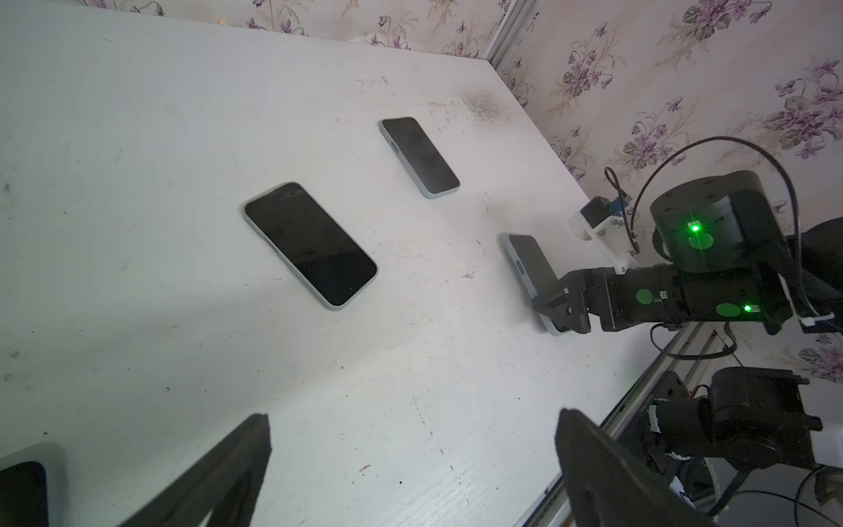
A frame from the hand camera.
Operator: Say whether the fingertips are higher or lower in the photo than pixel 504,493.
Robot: higher
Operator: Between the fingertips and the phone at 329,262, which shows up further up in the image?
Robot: the phone at 329,262
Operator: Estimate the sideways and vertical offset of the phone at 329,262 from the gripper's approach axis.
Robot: left 9.1 cm / down 6.0 cm
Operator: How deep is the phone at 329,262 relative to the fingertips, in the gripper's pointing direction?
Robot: 23.0 cm
